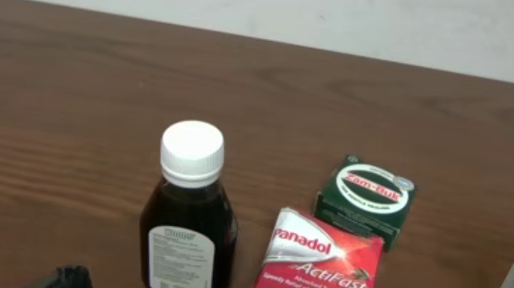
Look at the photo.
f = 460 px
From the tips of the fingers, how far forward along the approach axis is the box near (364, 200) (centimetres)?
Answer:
The box near (364, 200) lies ahead of the gripper tips, along the gripper axis, by 20.2 centimetres.
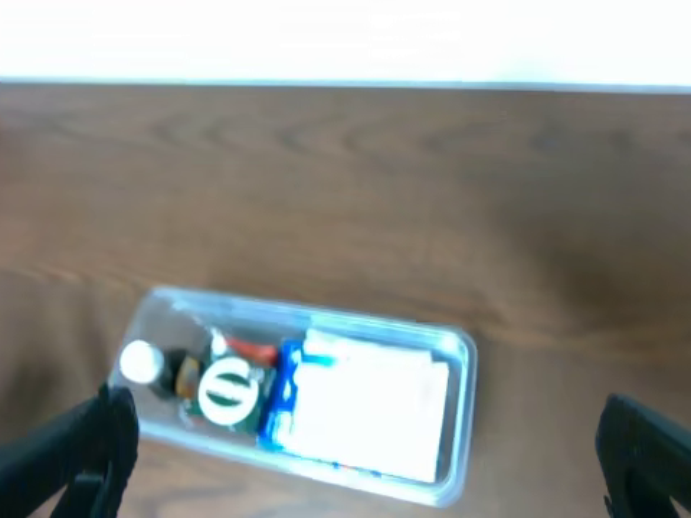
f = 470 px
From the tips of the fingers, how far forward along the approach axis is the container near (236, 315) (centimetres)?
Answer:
The container near (236, 315) lies ahead of the gripper tips, along the gripper axis, by 33.2 centimetres.
